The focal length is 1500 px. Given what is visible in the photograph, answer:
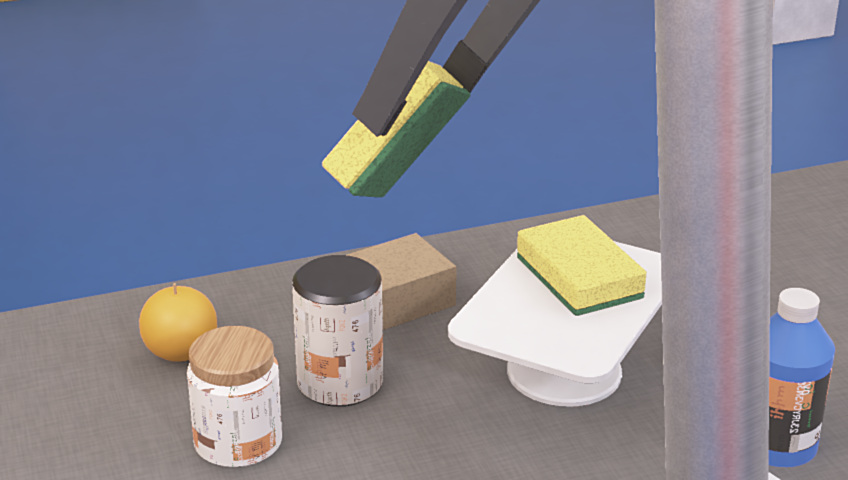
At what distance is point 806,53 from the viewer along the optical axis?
3.461m

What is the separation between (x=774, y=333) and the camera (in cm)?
116.3

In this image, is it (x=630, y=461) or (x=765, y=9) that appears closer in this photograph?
(x=765, y=9)

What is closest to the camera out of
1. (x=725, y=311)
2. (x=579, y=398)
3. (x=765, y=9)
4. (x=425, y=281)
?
(x=765, y=9)

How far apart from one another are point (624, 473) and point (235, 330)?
1.082 feet

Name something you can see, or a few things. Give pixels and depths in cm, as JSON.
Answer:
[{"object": "box", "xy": [411, 279], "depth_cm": 135.9}, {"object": "sponge", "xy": [403, 142], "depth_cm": 96.2}]

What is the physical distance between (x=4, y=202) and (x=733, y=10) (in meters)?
2.330

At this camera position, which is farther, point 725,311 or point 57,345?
point 57,345

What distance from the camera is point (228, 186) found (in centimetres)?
290.5

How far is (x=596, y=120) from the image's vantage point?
3.158 metres

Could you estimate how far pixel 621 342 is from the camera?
3.966ft

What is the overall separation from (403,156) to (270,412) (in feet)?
0.970

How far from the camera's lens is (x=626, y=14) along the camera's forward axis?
144.05 inches

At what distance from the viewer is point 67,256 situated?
2681 millimetres

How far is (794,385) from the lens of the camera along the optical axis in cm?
116.1

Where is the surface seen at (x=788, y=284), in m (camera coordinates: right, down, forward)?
(0.349, 0.043, 1.436)

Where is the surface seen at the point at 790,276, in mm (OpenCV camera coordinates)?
(353, 35, 1449)

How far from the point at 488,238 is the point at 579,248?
23.8 cm
